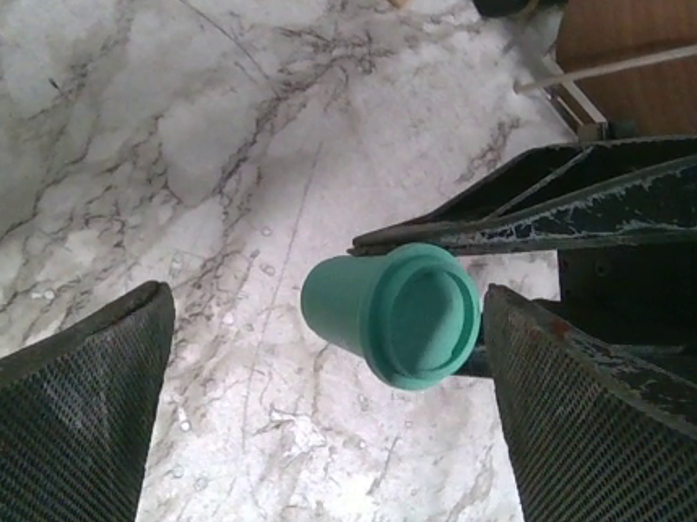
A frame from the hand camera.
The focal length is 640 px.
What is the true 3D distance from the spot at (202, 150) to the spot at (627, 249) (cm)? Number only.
23.4

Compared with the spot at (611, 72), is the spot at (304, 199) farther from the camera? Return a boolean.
false

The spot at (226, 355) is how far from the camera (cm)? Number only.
32.5

